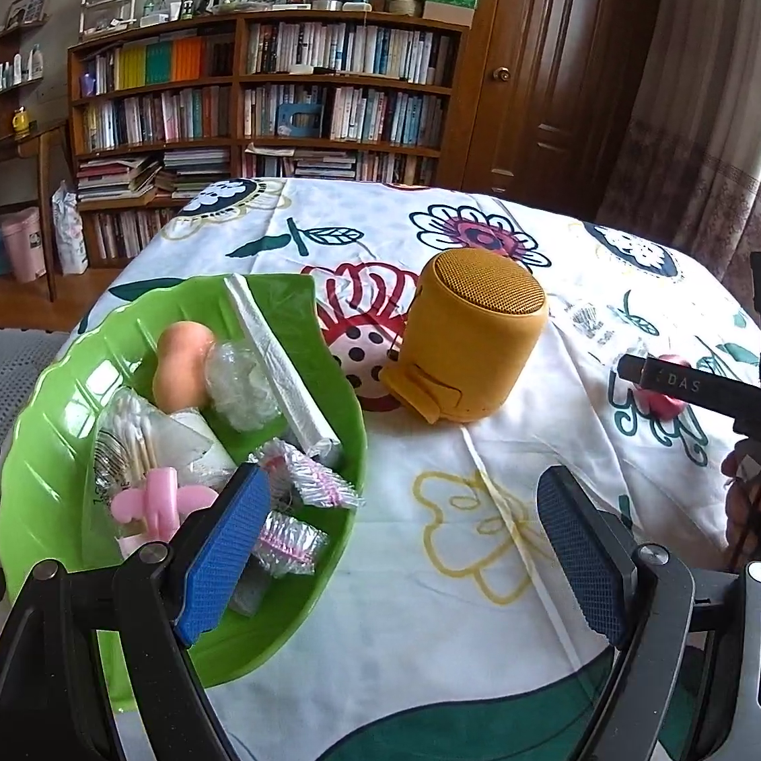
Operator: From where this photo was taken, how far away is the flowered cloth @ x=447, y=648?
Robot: Close to 0.143 metres.
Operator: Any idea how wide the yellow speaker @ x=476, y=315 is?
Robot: About 0.066 metres.
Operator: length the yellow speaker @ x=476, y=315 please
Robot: Roughly 0.099 metres.
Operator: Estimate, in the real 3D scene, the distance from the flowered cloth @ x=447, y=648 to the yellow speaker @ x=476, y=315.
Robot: roughly 0.150 metres
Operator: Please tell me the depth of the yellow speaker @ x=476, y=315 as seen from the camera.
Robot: Maybe 0.187 metres.
